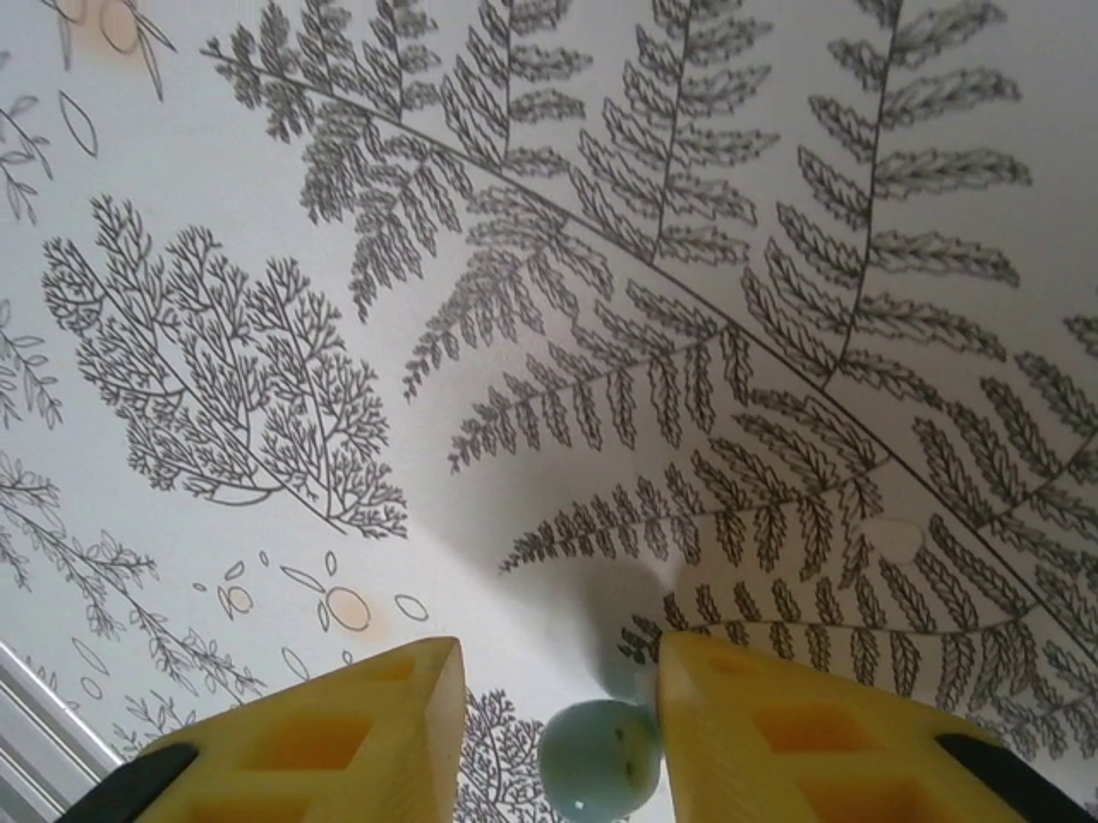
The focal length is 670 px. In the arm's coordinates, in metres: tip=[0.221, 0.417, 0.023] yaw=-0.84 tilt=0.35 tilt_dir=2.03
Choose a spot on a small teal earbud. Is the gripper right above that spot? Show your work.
Small teal earbud: pixel (603, 762)
Going straight down, the gripper lands at: (583, 622)
Error right in the picture ≈ 0.008 m
Error up in the picture ≈ -0.011 m
Picture right, in the arm's axes = (cos(yaw), sin(yaw)) = (cos(-0.84), sin(-0.84)) = (0.667, -0.745)
Picture up, in the arm's axes = (-sin(yaw), cos(yaw)) = (0.745, 0.667)
Move = error right * picture right + error up * picture up = 0.008 * (0.667, -0.745) + (-0.011) * (0.745, 0.667) = (-0.003, -0.013) m
Target = tip + move = (0.221, 0.417) + (-0.003, -0.013) = (0.218, 0.404) m
Length of the move = sqrt((-0.003)^2 + (-0.013)^2) = 0.013 m
Lined up (within 0.02 m)? 0.013 < 0.02, so yes
